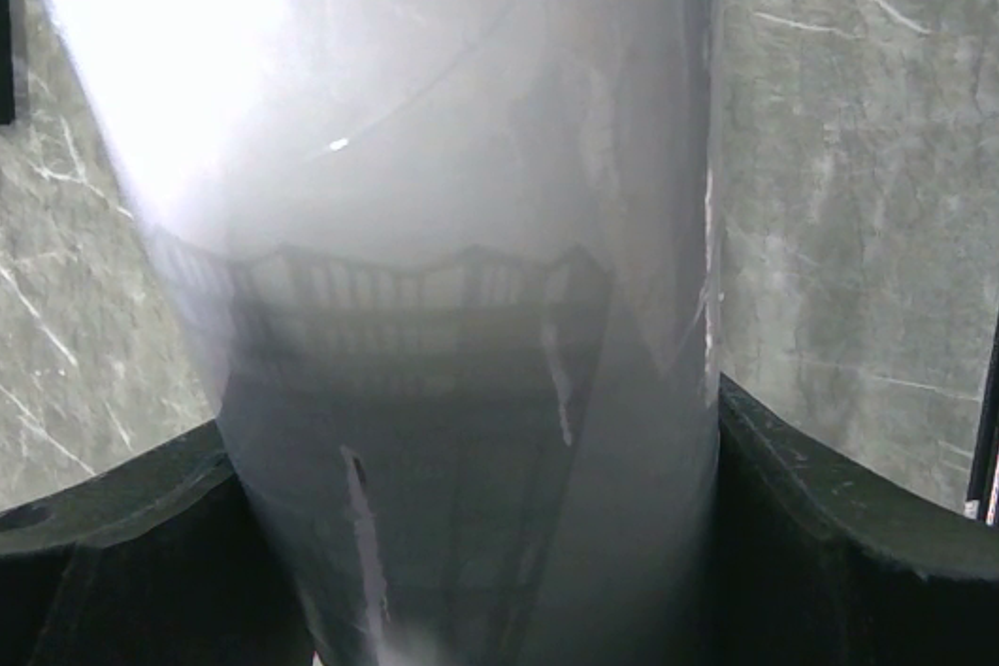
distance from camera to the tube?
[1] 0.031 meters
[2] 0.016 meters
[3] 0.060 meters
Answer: 3
